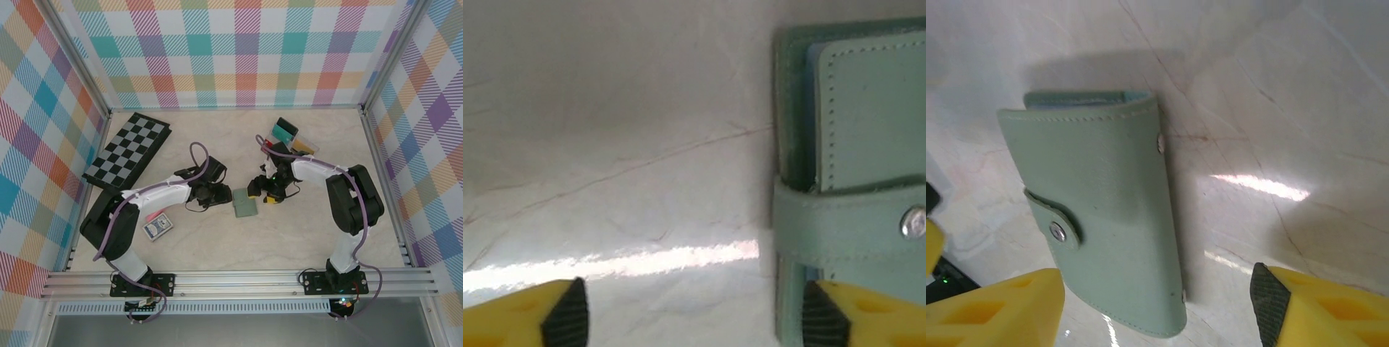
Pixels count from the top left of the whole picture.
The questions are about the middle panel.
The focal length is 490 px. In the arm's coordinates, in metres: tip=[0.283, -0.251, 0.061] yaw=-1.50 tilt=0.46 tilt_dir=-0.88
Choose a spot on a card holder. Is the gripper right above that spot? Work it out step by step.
Card holder: pixel (909, 183)
Going straight down, the gripper lands at: (634, 223)
Gap right in the image: about 0.075 m
Gap up in the image: about 0.009 m
Image right, in the arm's axes = (cos(yaw), sin(yaw)) = (cos(-1.50), sin(-1.50)) = (0.071, -0.997)
Image up, in the arm's axes = (-sin(yaw), cos(yaw)) = (0.997, 0.071)
Move = gap right * image right + gap up * image up = 0.075 * (0.071, -0.997) + 0.009 * (0.997, 0.071) = (0.014, -0.074) m
Goal = tip + move = (0.283, -0.251) + (0.014, -0.074) = (0.297, -0.325) m
Distance to move = sqrt(0.014^2 + (-0.074)^2) = 0.075 m
Lined up (within 0.02 m)? 0.075 >= 0.02, so no
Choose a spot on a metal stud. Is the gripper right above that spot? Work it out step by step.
Metal stud: pixel (915, 220)
Going straight down, the gripper lands at: (634, 223)
Gap right in the image: about 0.074 m
Gap up in the image: about -0.001 m
Image right, in the arm's axes = (cos(yaw), sin(yaw)) = (cos(-1.50), sin(-1.50)) = (0.071, -0.997)
Image up, in the arm's axes = (-sin(yaw), cos(yaw)) = (0.997, 0.071)
Move = gap right * image right + gap up * image up = 0.074 * (0.071, -0.997) + (-0.001) * (0.997, 0.071) = (0.004, -0.074) m
Goal = tip + move = (0.283, -0.251) + (0.004, -0.074) = (0.287, -0.325) m
Distance to move = sqrt(0.004^2 + (-0.074)^2) = 0.074 m
Lined up (within 0.02 m)? 0.074 >= 0.02, so no
